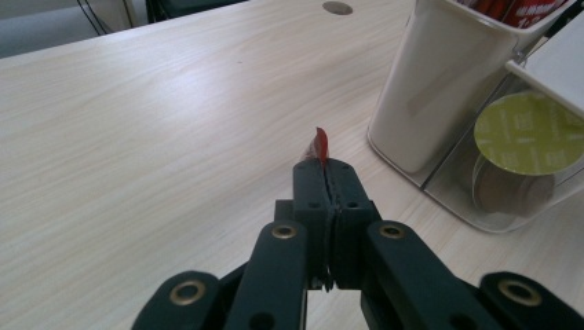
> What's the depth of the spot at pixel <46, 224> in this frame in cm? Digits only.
19.9
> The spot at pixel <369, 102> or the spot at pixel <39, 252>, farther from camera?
spot at pixel <369, 102>
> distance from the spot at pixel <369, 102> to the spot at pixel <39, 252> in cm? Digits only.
30.7
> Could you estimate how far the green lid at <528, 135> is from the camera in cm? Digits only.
17.1
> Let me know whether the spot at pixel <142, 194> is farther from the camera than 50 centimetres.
no
